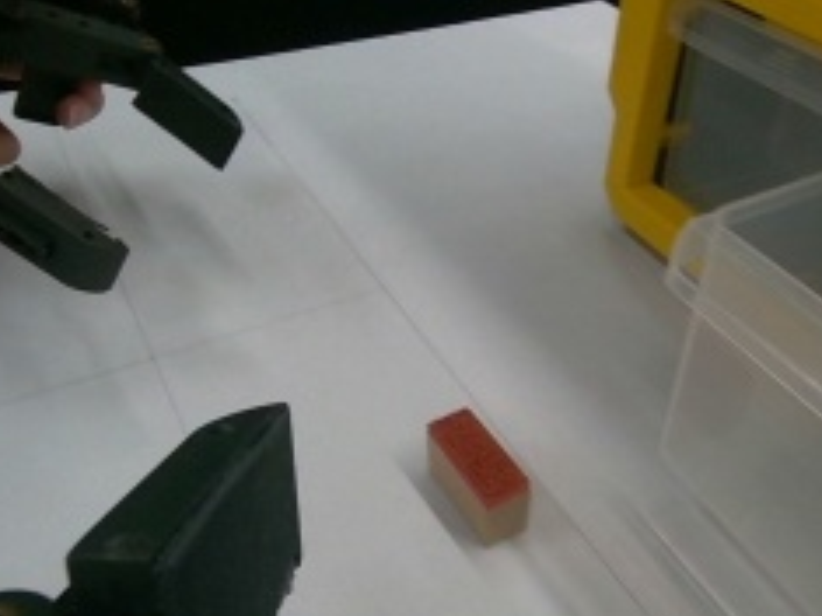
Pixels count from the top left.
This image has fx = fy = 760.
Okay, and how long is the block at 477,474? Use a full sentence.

Taking its longest dimension, the block at 477,474 measures about 1.6in.

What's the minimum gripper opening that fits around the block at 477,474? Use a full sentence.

The span of the block at 477,474 from edge to edge is 0.8in.

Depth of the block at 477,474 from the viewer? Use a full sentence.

The distance between the camera and the block at 477,474 comes out to 8.6in.

